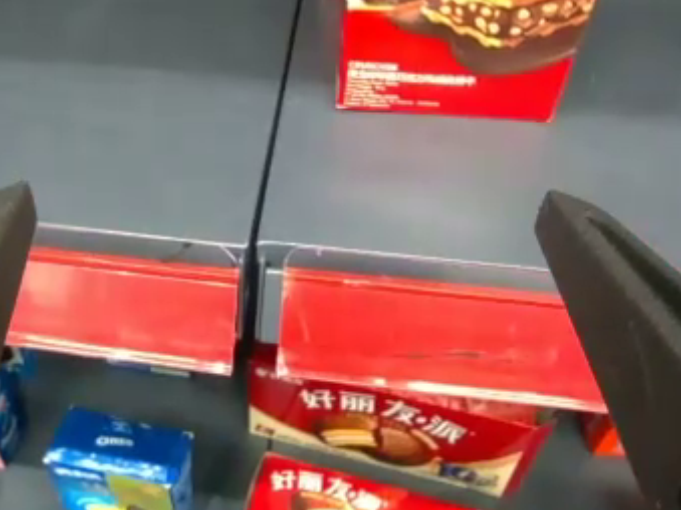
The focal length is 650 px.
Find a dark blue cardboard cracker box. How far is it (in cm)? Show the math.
Location: (119, 460)
Opposite edges: (47, 465), (192, 497)
Size in the image = √((192 − 47)² + (497 − 465)²) = 148 px
Real size ≈ 11.6 cm
Distance from the camera = focal length × real size / size in the image = 650 × 11.6 / 148 = 50.9 cm
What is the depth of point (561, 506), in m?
0.59
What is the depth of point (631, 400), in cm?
9.4
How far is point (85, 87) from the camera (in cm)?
32.8
